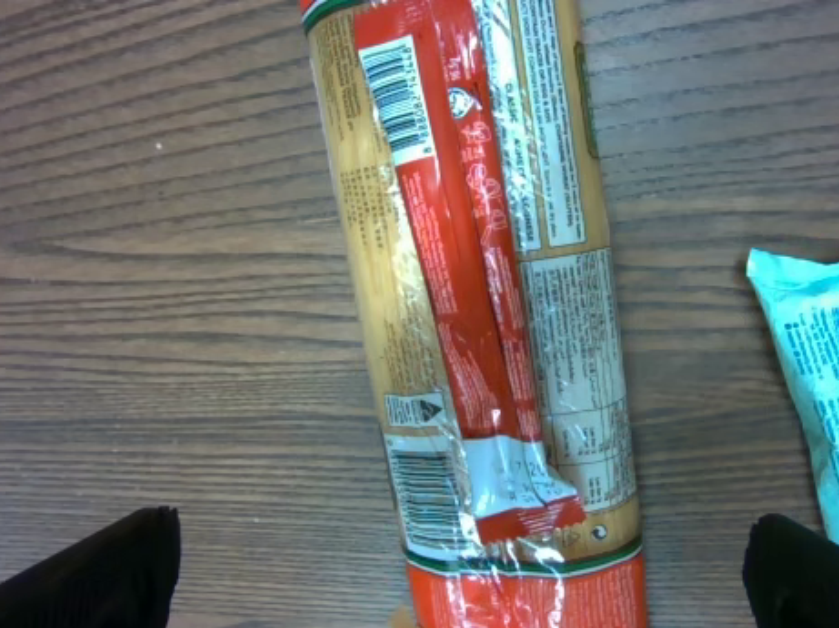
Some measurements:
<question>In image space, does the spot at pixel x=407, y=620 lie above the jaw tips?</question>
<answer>No.</answer>
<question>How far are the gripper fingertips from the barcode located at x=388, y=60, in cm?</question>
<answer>About 12.7 cm.</answer>
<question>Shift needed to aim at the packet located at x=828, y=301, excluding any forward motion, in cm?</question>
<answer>Move 10.5 cm to the right and 0.7 cm up.</answer>
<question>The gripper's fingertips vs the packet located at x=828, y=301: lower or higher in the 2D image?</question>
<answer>In the 2D image, the gripper's fingertips appear lower than the packet located at x=828, y=301.</answer>
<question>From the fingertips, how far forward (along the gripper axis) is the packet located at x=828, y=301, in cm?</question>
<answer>8.7 cm or so.</answer>
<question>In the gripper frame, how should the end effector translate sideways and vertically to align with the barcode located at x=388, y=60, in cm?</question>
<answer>To center the barcode located at x=388, y=60 on the tool axis, the gripper moves 2.2 cm to the left and 7.0 cm up.</answer>
